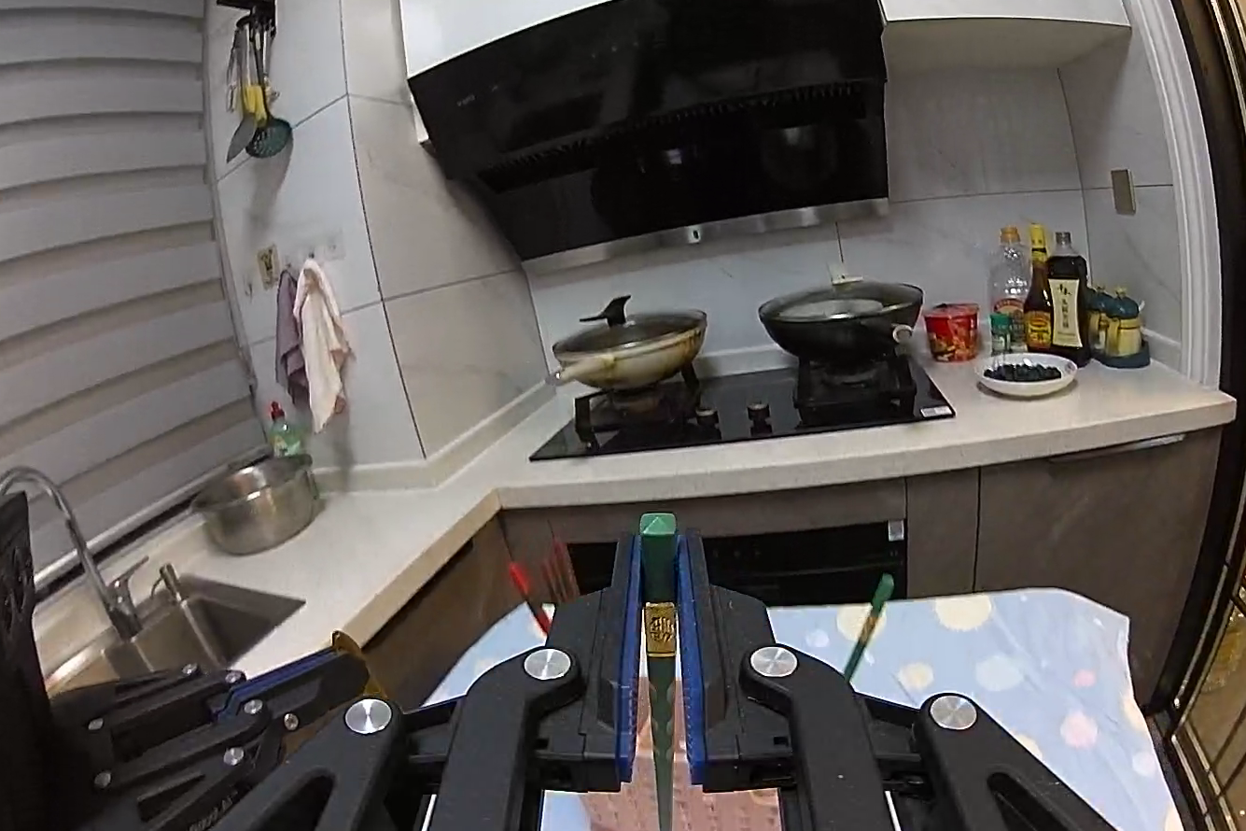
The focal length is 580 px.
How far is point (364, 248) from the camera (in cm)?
90.7
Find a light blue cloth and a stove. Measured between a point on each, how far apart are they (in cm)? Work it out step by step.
Light blue cloth: pixel (1002, 642), depth ≈ 45.5 cm
Stove: pixel (598, 427), depth ≈ 114.1 cm
Gap across the image ≈ 49.0 cm
Depth gap = 114.1 - 45.5 = 68.6 cm
Straight-line distance = sqrt(gap across the image^2 + depth gap^2) = sqrt(49.0^2 + 68.6^2) = 84.3 cm
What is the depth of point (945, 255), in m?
1.215
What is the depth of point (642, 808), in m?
0.312
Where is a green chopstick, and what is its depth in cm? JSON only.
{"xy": [889, 583], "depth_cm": 29.6}
